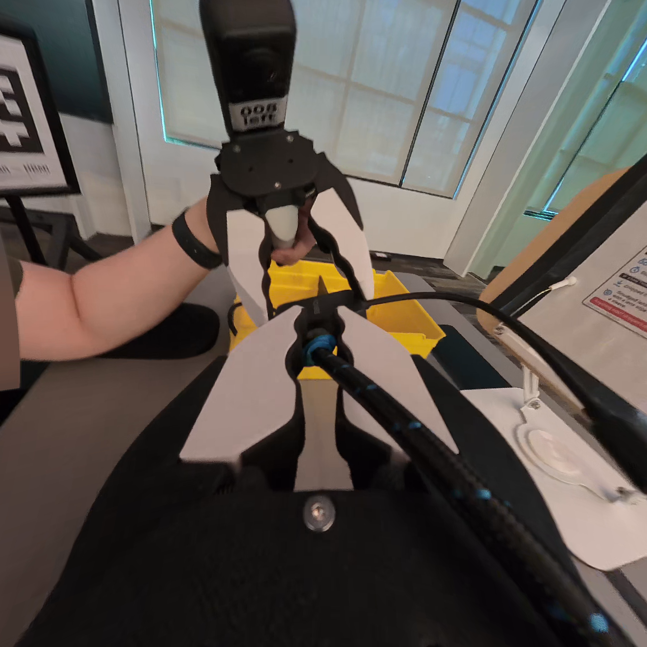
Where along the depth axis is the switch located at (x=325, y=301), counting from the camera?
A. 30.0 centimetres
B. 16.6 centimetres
B. 16.6 centimetres
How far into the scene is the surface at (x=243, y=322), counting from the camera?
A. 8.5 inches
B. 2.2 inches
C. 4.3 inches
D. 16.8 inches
D. 16.8 inches
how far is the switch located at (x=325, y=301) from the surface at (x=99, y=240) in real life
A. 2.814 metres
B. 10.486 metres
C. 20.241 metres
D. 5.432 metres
A. 2.814 metres
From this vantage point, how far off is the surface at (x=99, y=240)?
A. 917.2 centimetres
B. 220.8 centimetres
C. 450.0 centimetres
B. 220.8 centimetres
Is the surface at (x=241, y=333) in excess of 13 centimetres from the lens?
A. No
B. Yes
B. Yes
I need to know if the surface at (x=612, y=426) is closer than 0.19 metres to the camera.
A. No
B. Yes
B. Yes
